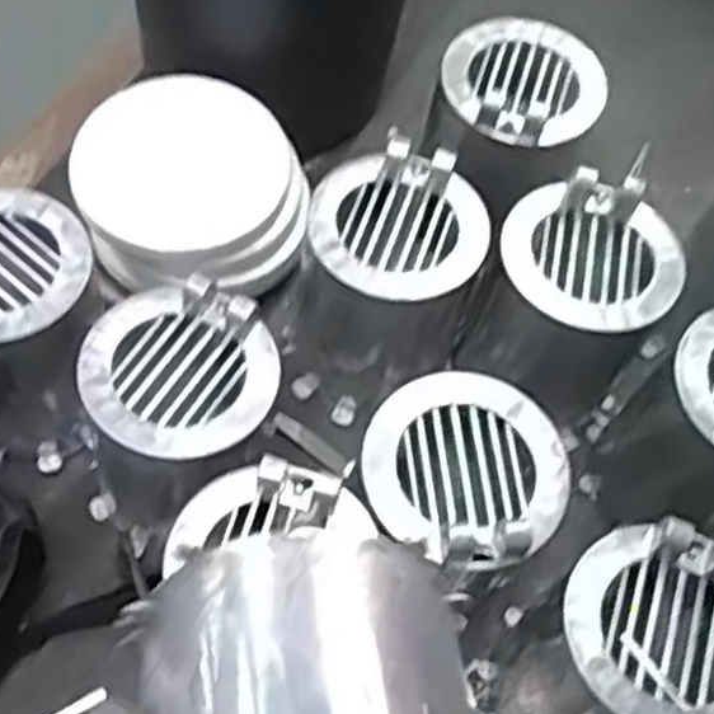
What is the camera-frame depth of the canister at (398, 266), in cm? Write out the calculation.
Edge pixels: (450, 153), (340, 432)
Actual size across the line of sight ≈ 15.8 cm
Size in pixels = √((450 - 340)² + (432 - 153)²) = 300 px
Focal length ≈ 940 px
Distance from the camera = focal length · actual size / size in pixels = 940 · 15.8 / 300 = 49.5 cm
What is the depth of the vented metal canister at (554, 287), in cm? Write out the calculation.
Edge pixels: (646, 148), (509, 385)
Actual size across the line of sight ≈ 14.5 cm
Size in pixels = √((646 - 509)² + (385 - 148)²) = 274 px
Distance from the camera = focal length · actual size / size in pixels = 940 · 14.5 / 274 = 49.7 cm
